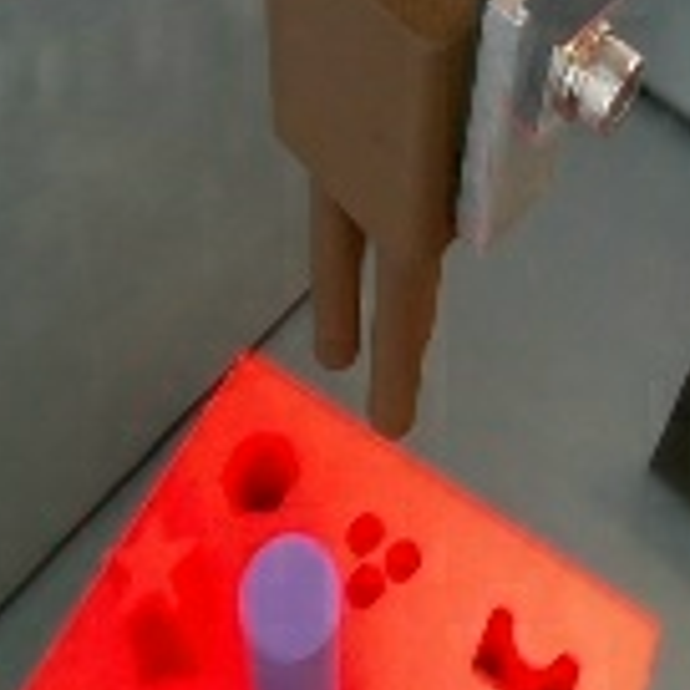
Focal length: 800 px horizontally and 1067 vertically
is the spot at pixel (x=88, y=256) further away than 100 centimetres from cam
no
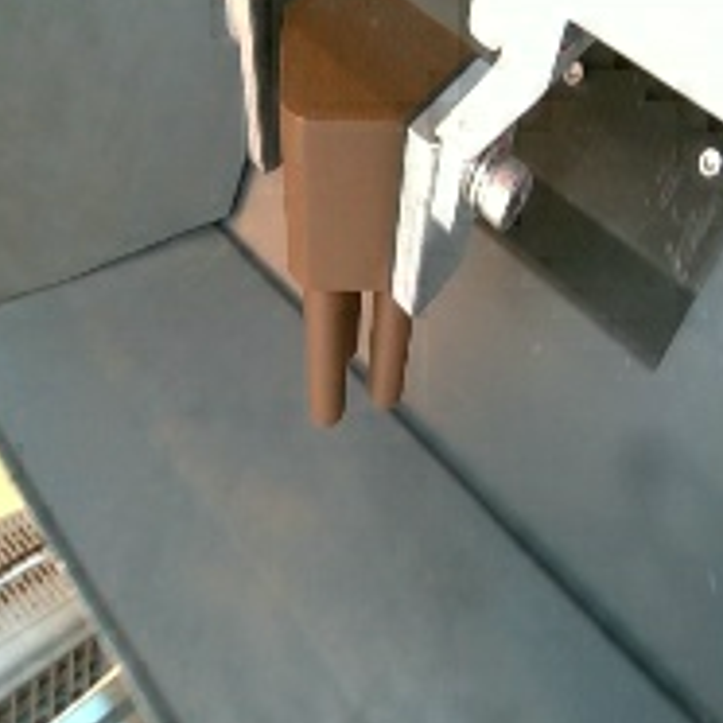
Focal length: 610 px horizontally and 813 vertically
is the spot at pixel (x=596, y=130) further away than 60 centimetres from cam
no
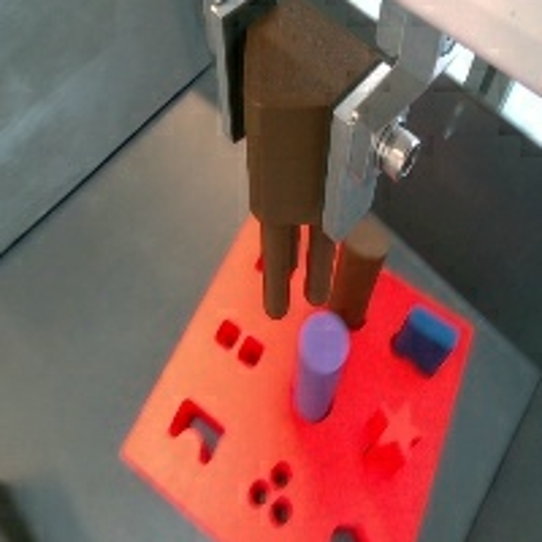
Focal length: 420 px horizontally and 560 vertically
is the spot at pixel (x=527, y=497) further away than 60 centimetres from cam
no
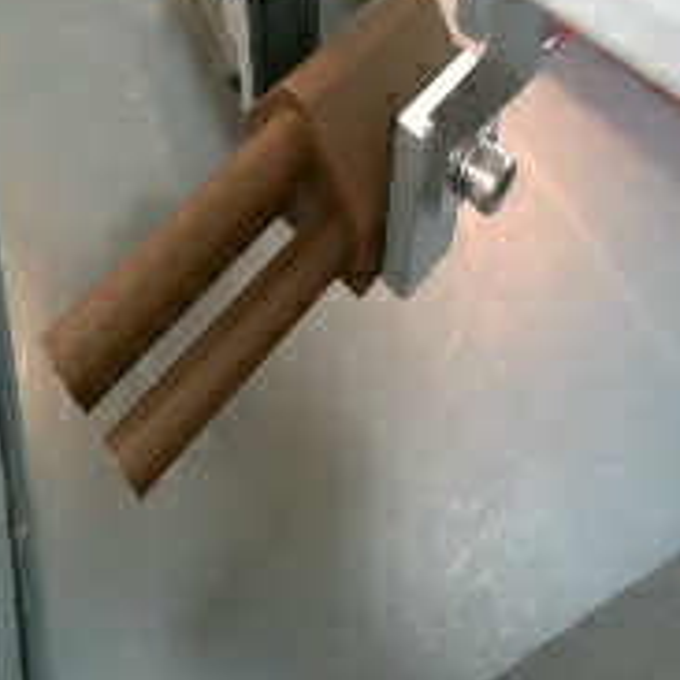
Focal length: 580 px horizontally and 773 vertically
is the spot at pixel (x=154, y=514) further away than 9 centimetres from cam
yes
